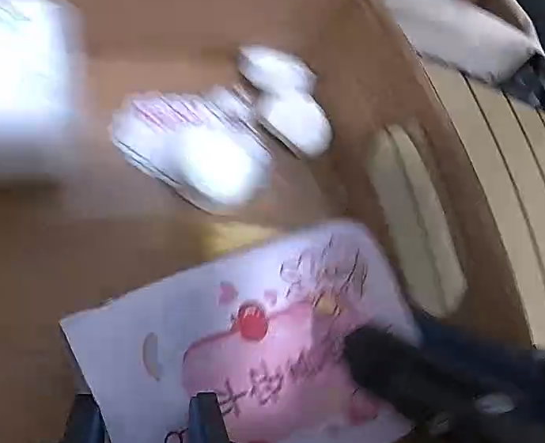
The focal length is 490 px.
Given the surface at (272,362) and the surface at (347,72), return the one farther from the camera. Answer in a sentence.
Of the surface at (272,362) and the surface at (347,72), the one with the larger depth is the surface at (347,72).

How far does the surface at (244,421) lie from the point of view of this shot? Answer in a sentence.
The surface at (244,421) is at a depth of 12.0 centimetres.

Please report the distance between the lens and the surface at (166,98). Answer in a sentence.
Looking through the camera, the surface at (166,98) is about 19.0 centimetres away.

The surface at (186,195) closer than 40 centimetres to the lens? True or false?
true

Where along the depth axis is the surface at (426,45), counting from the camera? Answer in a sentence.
The camera sees the surface at (426,45) at a depth of 35.0 centimetres.

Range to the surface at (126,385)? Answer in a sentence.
In camera coordinates, the surface at (126,385) has a depth of 11.0 centimetres.

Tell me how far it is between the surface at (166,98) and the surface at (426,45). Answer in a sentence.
The straight-line distance between the surface at (166,98) and the surface at (426,45) is 24.6 centimetres.

